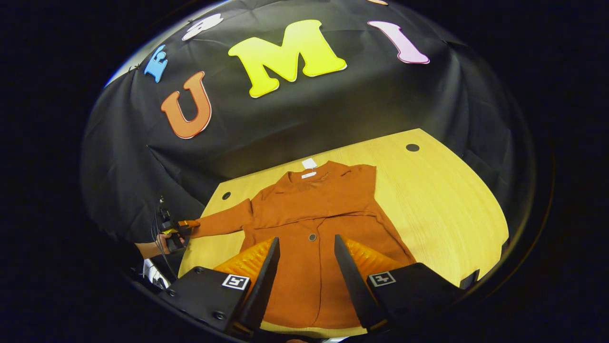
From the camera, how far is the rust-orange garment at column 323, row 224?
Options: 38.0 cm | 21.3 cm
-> 38.0 cm
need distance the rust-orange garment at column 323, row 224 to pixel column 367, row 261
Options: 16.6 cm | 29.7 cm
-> 29.7 cm
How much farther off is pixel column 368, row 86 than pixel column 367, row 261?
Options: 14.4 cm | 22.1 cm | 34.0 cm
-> 34.0 cm
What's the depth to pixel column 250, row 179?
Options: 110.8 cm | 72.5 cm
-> 72.5 cm
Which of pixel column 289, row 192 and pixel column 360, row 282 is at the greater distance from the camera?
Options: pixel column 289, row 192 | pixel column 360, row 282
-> pixel column 289, row 192
